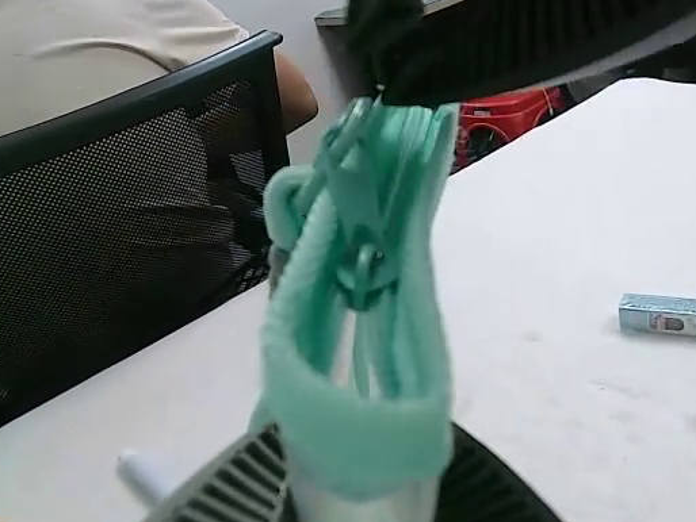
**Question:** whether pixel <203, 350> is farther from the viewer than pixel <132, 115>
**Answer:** No.

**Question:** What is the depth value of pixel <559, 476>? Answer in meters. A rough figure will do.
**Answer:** Looks like 0.27 m.

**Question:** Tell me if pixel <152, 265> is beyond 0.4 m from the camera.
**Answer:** Yes.

